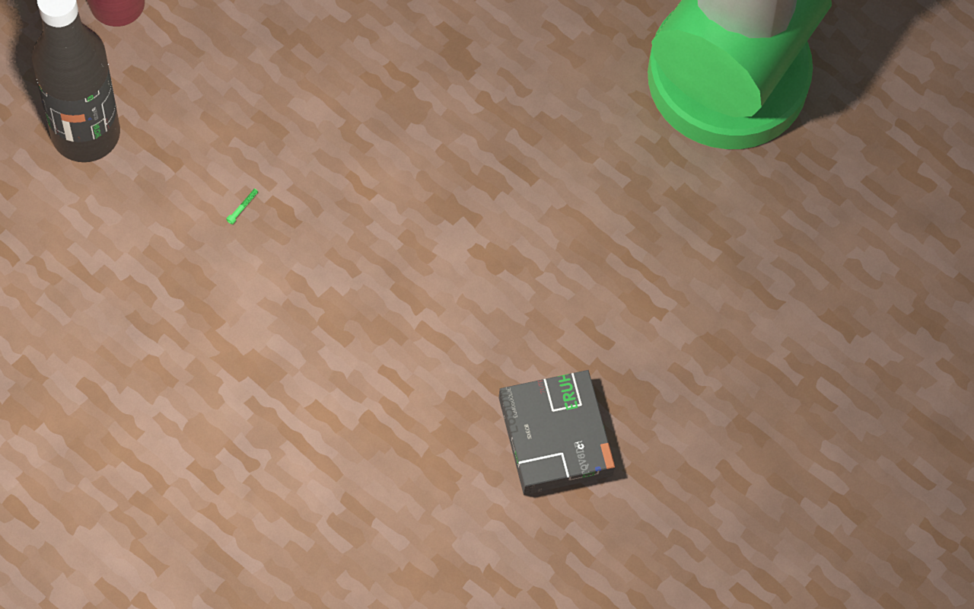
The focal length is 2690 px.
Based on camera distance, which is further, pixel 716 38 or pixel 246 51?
pixel 246 51

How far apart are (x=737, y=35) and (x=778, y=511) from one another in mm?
393

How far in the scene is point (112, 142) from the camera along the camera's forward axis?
230.8 cm

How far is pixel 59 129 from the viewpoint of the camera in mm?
2263

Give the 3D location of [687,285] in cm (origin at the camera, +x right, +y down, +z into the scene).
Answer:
(17.1, -1.7, 229.0)

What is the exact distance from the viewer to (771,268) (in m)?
2.300

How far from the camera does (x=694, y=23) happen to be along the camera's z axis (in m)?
2.220

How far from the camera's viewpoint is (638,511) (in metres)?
2.210

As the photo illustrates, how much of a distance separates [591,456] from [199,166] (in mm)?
427

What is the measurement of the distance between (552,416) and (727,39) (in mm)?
341

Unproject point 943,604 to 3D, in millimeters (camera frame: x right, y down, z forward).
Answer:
(372, 244, 2190)

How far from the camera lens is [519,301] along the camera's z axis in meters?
2.278

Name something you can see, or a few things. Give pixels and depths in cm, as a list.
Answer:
- box [556, 432]: 220.9 cm

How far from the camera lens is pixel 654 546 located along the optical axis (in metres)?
2.199

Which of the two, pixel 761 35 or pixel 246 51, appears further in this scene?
pixel 246 51

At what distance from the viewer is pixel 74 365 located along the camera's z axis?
2240mm

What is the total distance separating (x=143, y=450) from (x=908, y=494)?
0.632 meters
